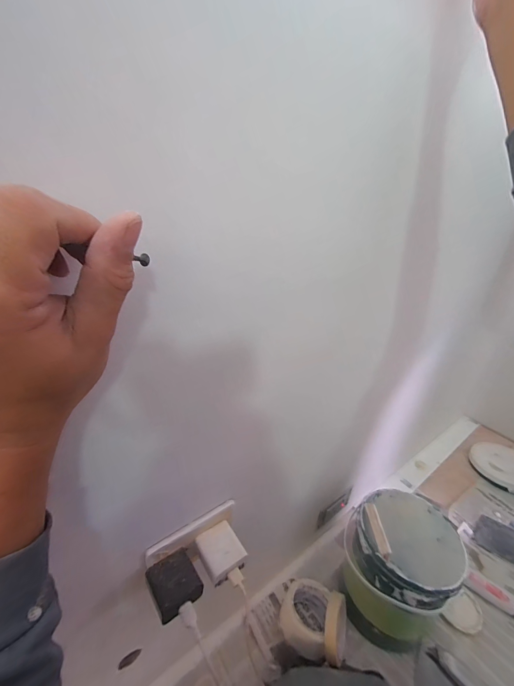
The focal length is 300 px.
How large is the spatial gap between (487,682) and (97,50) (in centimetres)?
112.2

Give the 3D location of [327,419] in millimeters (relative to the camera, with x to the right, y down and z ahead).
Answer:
(122, 132, 512)

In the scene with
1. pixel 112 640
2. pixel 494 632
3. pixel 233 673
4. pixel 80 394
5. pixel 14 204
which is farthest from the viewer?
pixel 494 632

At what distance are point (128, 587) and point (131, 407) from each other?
27.2 cm

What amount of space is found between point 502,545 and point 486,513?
0.105m

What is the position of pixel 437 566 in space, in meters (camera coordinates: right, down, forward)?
(0.352, 0.437, 0.582)

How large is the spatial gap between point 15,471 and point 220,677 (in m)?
0.604

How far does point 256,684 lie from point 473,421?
3.955 ft

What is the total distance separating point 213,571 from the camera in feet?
1.155

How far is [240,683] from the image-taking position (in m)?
0.497

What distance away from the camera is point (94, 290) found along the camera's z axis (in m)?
0.138

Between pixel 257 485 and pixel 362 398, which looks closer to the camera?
pixel 257 485

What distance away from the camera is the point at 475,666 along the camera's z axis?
0.538 metres

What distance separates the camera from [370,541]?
50.1 cm

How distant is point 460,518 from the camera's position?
808mm

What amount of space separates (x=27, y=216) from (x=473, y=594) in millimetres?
980

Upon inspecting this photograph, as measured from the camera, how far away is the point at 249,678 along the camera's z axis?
50.4cm

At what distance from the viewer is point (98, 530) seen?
29.0 cm

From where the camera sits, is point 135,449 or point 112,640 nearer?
point 135,449

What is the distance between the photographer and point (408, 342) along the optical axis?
55.2 cm

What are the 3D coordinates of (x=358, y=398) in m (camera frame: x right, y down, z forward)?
(0.183, 0.100, 0.534)

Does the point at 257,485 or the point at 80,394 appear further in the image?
the point at 257,485

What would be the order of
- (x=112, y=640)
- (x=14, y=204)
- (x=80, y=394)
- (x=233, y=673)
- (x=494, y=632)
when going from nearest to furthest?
1. (x=14, y=204)
2. (x=80, y=394)
3. (x=112, y=640)
4. (x=233, y=673)
5. (x=494, y=632)
